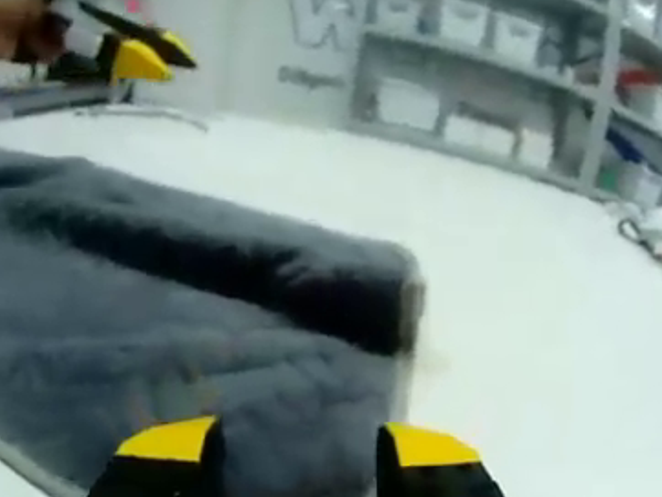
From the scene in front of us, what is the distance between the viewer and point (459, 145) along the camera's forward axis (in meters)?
2.244

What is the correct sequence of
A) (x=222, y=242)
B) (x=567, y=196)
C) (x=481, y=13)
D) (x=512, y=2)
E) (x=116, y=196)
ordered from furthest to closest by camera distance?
(x=512, y=2), (x=481, y=13), (x=567, y=196), (x=116, y=196), (x=222, y=242)

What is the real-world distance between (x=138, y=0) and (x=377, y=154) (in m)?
2.662

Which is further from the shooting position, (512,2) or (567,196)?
(512,2)

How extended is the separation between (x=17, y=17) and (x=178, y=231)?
0.868ft

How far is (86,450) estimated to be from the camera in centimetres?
9.7

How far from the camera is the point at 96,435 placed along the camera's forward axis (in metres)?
0.103

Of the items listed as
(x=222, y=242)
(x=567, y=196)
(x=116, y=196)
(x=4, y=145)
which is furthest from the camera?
(x=567, y=196)

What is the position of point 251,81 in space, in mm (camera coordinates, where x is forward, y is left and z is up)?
(2634, 562, 1239)

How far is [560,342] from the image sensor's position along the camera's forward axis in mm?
226

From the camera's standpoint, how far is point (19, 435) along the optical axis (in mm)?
90

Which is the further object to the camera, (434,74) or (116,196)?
(434,74)

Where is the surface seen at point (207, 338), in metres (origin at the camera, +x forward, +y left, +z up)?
(0.166, 0.055, -0.041)

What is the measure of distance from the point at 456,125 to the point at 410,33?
0.658 meters

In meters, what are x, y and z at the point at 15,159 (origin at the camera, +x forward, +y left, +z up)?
(0.357, 0.389, 0.114)

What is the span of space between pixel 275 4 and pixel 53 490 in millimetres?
2986

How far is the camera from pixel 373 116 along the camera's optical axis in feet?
7.608

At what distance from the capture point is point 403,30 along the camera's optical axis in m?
1.977

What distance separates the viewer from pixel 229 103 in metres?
2.709

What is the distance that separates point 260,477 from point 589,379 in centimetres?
20.0

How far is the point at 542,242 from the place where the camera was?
0.443m

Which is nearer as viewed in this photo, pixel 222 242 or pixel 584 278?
pixel 222 242

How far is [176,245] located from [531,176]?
2.446m
